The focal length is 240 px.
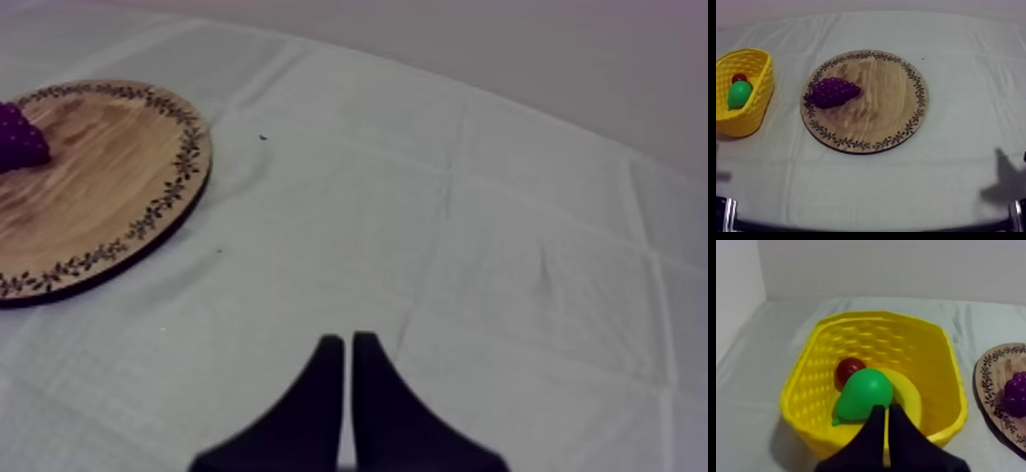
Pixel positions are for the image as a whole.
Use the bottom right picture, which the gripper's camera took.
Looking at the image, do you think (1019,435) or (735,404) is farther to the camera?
(735,404)

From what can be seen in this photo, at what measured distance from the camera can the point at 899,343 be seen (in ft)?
1.28

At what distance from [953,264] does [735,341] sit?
24.85 inches

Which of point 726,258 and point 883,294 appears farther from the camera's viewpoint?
point 883,294

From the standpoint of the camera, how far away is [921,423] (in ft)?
1.04

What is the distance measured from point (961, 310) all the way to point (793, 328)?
17.66 inches

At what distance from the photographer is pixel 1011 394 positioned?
32.1 centimetres

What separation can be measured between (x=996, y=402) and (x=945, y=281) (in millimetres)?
428

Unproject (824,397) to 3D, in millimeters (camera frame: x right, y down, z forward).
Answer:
(-69, 62, 347)

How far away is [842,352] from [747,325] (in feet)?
1.26

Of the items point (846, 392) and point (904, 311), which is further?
point (904, 311)

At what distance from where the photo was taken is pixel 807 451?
0.980 feet

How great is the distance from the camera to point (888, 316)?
0.38 m

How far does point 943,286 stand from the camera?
66.1cm

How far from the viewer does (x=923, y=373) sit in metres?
0.36

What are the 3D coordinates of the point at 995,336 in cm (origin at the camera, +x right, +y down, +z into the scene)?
(29.1, -4.7, 50.7)

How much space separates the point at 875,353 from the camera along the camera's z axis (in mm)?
405
